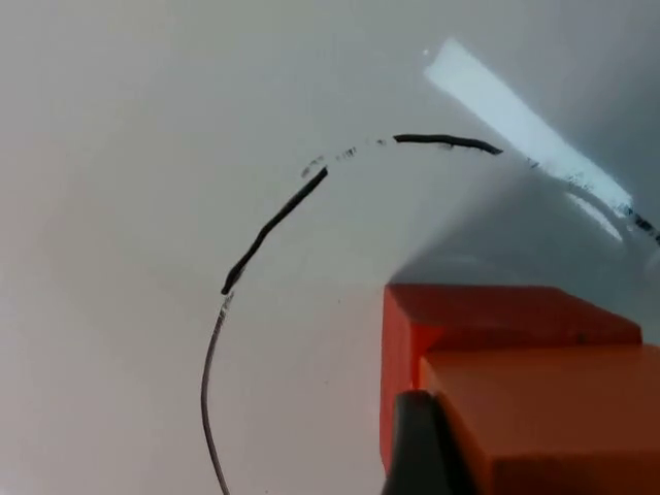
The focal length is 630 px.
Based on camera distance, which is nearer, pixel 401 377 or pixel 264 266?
pixel 401 377

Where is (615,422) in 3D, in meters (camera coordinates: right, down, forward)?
(0.042, 0.024, 0.094)

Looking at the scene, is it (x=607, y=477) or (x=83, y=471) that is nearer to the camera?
(x=607, y=477)

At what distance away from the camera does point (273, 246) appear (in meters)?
0.18

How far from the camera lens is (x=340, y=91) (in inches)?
6.93

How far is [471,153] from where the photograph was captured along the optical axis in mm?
178

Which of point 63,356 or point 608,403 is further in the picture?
point 63,356

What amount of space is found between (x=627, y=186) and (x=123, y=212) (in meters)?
0.14

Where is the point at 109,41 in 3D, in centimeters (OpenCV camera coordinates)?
(-6.1, -6.0, 17.5)

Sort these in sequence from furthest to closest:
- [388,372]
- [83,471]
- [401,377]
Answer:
1. [83,471]
2. [388,372]
3. [401,377]

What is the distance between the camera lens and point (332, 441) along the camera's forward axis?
18.8 cm

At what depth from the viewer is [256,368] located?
18.5 centimetres

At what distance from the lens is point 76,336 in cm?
18.4

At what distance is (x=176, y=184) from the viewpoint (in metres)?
0.18

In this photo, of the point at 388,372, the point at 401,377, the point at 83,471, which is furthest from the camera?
the point at 83,471

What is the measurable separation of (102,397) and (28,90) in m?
0.09

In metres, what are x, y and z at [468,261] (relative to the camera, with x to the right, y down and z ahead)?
(0.039, 0.001, 0.182)

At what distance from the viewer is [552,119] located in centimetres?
17.8

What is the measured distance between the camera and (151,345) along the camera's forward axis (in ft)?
0.60

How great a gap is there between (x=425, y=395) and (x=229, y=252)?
0.09 m

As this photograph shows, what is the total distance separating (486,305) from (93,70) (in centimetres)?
12.3

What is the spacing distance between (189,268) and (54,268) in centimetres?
3.8

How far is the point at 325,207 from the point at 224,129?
0.117 feet
